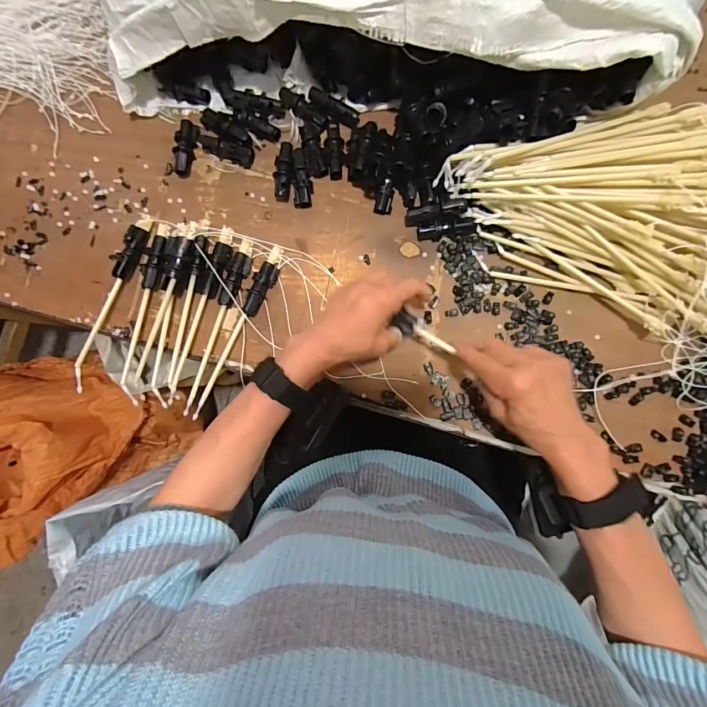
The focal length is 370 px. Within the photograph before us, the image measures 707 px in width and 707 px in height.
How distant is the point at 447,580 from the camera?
0.722ft

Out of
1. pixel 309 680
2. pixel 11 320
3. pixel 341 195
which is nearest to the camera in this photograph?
pixel 309 680

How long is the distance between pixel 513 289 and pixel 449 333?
3.58 inches

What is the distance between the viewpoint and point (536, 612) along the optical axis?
21.1cm

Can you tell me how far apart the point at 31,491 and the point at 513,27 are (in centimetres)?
89.2

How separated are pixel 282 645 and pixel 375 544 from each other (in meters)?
0.08

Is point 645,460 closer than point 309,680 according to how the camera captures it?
No

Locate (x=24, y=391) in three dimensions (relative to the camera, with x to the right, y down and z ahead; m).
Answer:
(-0.583, 0.067, 0.652)

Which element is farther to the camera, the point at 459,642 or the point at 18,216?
the point at 18,216

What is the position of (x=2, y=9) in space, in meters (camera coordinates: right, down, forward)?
(-0.460, -0.450, 0.482)

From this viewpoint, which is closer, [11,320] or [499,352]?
[499,352]

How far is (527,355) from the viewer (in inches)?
12.59

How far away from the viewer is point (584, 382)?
0.41 m

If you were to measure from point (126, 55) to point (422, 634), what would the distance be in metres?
0.59

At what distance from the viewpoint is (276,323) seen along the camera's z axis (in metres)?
0.45

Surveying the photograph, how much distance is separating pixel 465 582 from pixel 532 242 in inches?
14.16

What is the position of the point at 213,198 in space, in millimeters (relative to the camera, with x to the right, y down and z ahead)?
(-178, -196, 467)

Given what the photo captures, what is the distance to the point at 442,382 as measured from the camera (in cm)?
42.8

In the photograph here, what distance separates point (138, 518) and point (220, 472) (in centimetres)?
6.6

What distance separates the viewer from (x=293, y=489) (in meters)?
0.42

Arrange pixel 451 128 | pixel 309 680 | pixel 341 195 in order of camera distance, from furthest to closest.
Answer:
1. pixel 341 195
2. pixel 451 128
3. pixel 309 680

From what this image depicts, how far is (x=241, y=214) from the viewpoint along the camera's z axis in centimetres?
46.2

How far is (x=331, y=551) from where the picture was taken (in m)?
0.23
